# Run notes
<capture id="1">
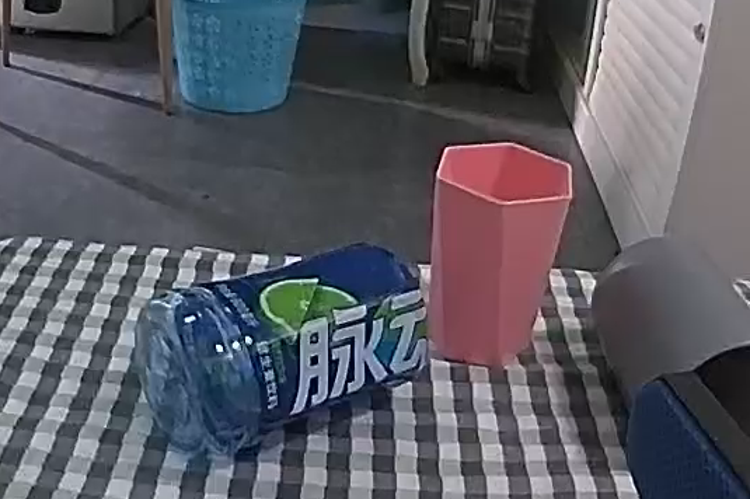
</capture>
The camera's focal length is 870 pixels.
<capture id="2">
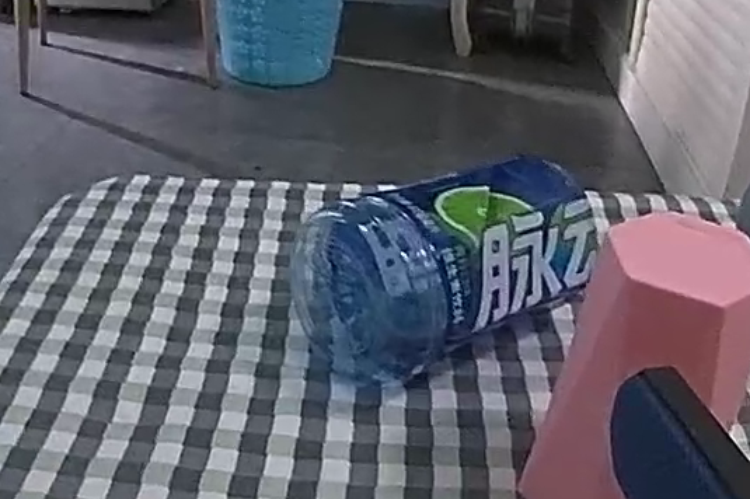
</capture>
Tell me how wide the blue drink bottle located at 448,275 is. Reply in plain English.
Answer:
About 6.2cm.
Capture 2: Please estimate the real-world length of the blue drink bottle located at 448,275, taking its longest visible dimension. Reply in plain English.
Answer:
It's about 12.5cm long.
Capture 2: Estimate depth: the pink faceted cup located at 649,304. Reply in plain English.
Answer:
About 21.2cm from the camera.
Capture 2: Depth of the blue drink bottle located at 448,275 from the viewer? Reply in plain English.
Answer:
Approximately 29.0cm.
